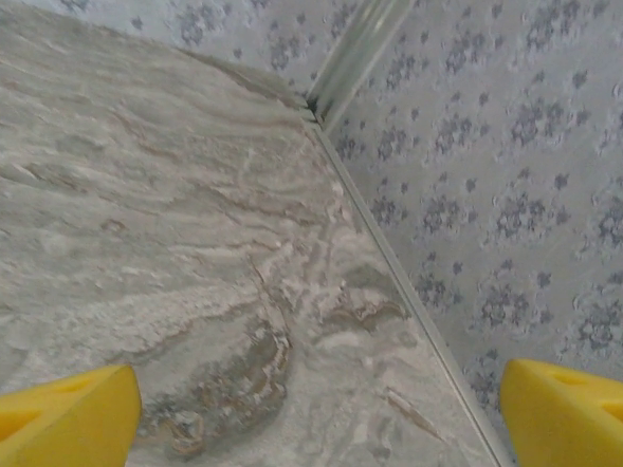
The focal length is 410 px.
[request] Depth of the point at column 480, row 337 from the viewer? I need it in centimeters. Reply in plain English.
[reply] About 40.2 cm.
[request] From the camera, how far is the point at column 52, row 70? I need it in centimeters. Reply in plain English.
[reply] I'd say 34.0 cm.
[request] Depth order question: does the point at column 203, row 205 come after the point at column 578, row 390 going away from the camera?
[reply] yes
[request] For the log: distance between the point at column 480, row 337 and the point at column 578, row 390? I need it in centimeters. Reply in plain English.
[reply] Straight line: 36.0 cm.
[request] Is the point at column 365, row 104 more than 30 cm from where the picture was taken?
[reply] yes
